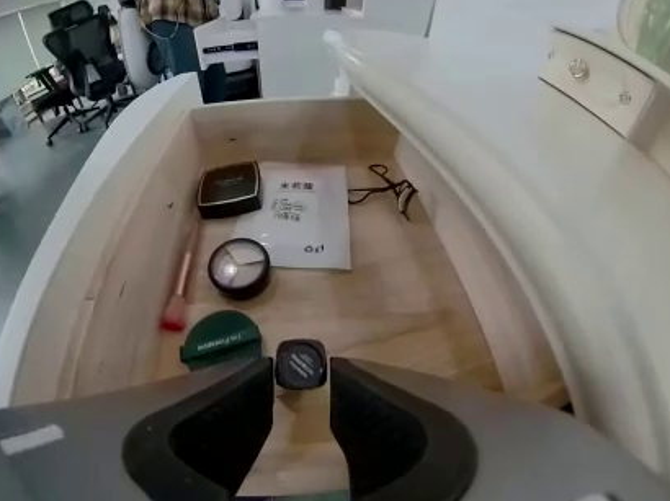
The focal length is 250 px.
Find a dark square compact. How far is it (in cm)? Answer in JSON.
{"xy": [227, 188], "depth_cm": 24.3}
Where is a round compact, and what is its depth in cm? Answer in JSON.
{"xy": [237, 268], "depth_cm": 18.6}
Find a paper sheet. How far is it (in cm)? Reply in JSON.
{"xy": [308, 216], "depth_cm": 24.0}
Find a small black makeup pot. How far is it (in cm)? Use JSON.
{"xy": [299, 363], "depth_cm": 9.9}
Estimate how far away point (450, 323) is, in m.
0.172
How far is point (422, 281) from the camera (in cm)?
19.6
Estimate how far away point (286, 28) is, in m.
0.662
